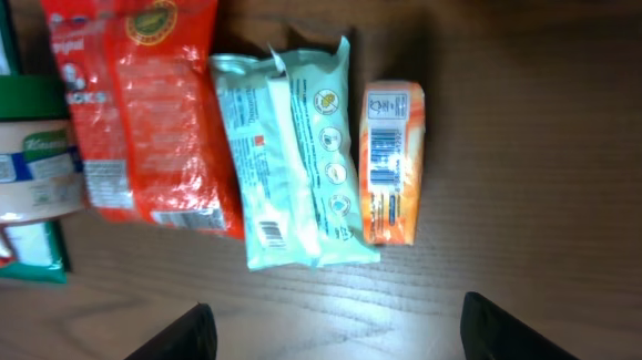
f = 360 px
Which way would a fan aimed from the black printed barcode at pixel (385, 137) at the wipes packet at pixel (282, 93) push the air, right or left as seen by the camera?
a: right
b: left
b
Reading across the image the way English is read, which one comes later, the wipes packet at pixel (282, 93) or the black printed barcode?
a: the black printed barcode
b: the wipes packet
a
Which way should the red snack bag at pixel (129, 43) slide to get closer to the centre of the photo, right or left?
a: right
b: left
a
